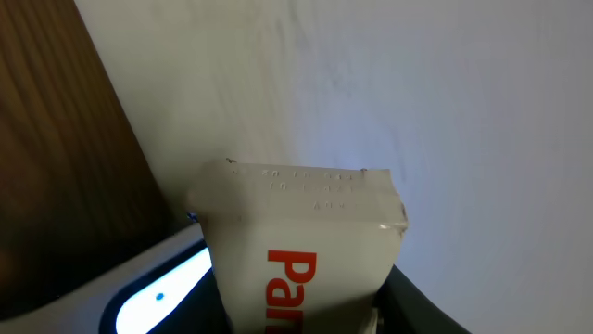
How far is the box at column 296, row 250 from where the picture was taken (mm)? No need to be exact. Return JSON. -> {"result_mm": 64}
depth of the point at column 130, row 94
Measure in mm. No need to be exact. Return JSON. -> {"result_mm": 189}
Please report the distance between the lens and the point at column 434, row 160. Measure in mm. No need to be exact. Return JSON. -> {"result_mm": 158}
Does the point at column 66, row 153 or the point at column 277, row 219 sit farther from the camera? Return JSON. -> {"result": "point at column 66, row 153"}
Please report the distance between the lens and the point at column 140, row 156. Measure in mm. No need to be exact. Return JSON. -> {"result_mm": 219}
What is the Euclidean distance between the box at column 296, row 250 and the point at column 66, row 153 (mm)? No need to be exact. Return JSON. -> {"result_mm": 172}
